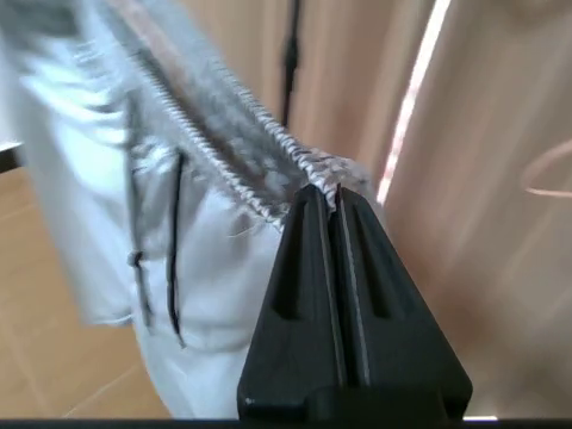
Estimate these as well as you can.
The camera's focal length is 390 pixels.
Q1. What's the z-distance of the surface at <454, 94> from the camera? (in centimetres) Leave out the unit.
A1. 64.2

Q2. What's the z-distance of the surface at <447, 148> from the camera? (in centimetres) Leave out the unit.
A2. 70.4

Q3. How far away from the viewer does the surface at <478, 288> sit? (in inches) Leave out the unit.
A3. 32.9

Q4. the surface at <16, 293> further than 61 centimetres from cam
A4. Yes

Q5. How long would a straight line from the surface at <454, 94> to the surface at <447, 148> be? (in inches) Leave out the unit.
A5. 4.0

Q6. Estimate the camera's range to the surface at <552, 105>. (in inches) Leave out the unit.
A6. 21.8

